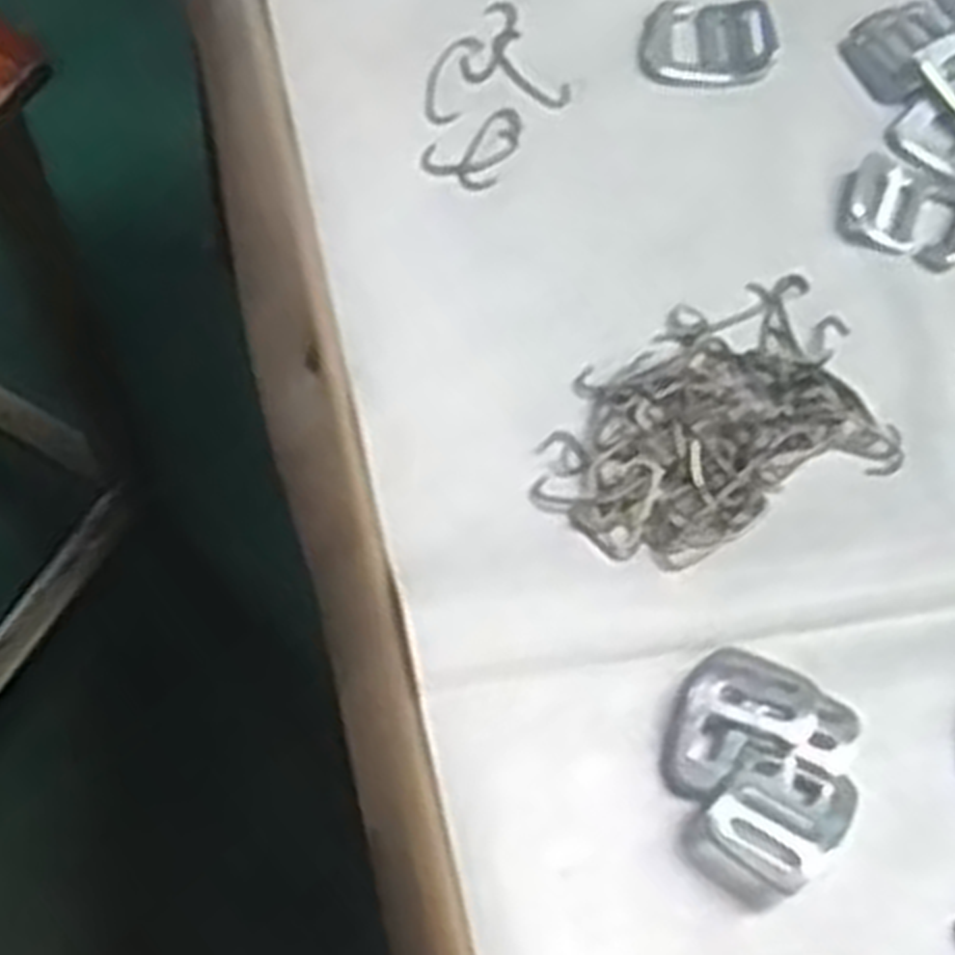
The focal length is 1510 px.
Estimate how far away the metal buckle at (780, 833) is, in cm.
41.5
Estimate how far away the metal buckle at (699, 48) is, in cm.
53.0
